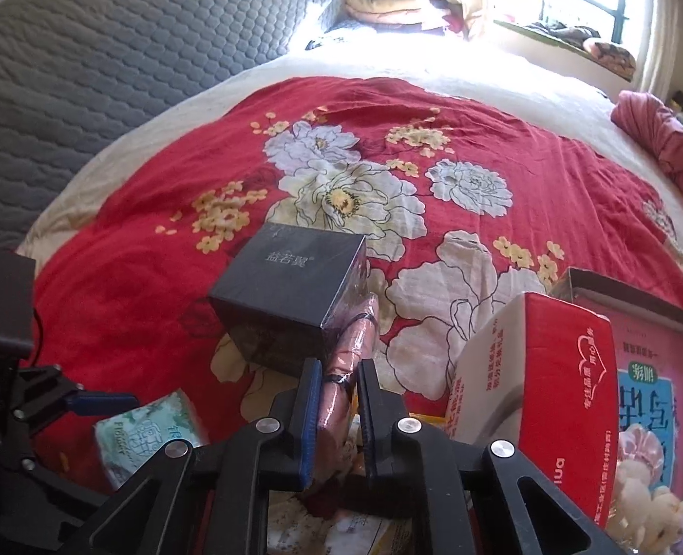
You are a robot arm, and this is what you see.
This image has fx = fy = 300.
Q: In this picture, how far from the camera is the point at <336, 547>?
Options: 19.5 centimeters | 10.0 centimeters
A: 10.0 centimeters
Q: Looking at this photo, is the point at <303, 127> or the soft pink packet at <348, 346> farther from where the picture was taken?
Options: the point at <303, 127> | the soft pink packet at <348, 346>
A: the point at <303, 127>
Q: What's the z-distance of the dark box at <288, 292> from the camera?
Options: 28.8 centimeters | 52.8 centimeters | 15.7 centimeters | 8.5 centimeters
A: 15.7 centimeters
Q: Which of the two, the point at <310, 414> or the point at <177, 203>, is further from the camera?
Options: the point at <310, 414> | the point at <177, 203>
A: the point at <177, 203>
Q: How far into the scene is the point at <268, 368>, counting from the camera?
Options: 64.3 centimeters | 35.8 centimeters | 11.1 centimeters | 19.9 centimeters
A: 19.9 centimeters
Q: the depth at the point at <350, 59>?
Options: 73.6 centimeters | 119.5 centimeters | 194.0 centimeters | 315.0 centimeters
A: 73.6 centimeters
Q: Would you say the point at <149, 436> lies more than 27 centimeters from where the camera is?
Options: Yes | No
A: No
